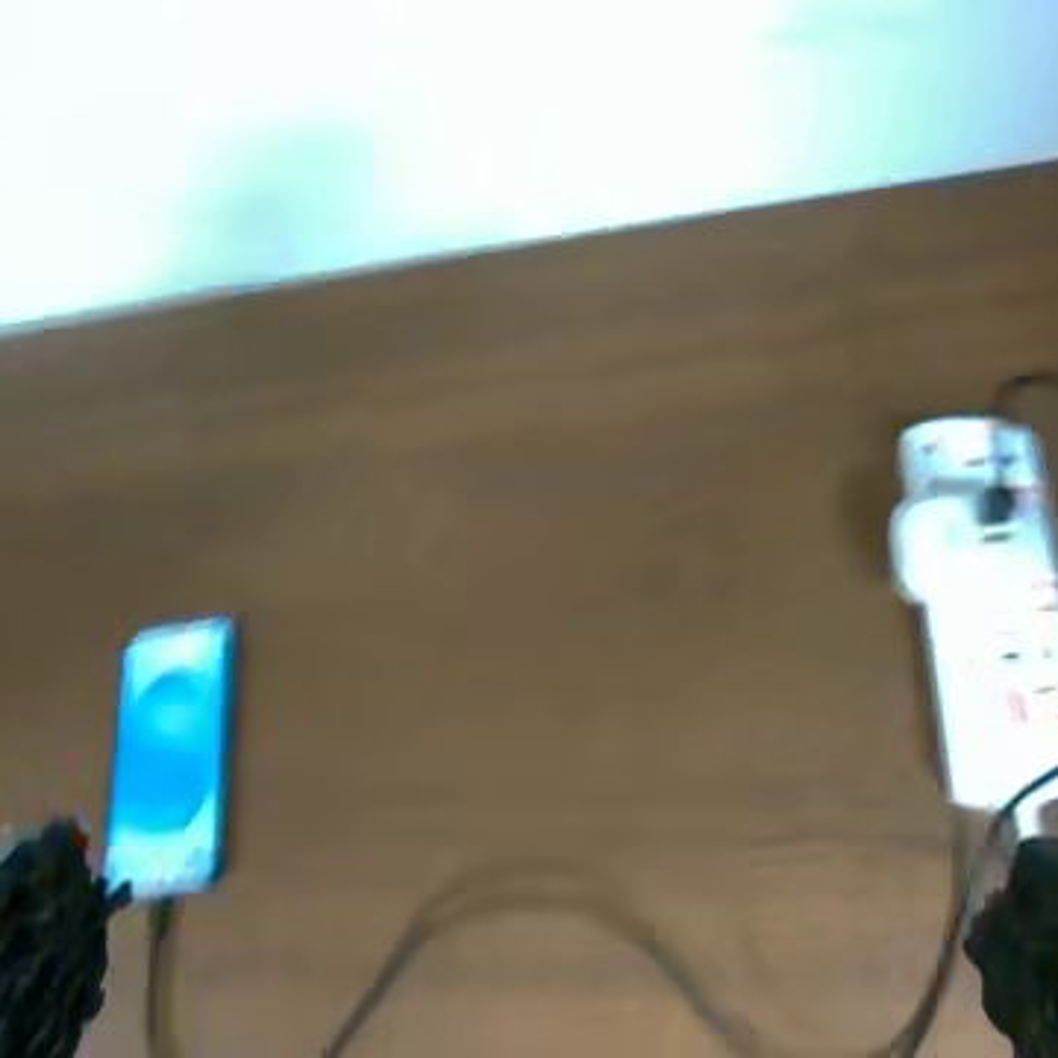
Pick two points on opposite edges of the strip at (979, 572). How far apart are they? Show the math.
Real size ≈ 20.0 cm
Endpoints: (948, 418), (1022, 786)
Size in the image = √((1022 - 948)² + (786 - 418)²) = 375 px
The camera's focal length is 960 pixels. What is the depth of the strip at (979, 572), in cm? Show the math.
Depth = focal length · real size / size in the image = 960 · 20.0 / 375 = 51.2 cm
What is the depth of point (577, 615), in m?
0.560
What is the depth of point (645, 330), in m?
0.631
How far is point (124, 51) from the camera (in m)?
0.528
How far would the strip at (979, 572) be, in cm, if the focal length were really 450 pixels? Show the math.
Depth = focal length · real size / size in the image = 450 · 20.0 / 375 = 24.0 cm
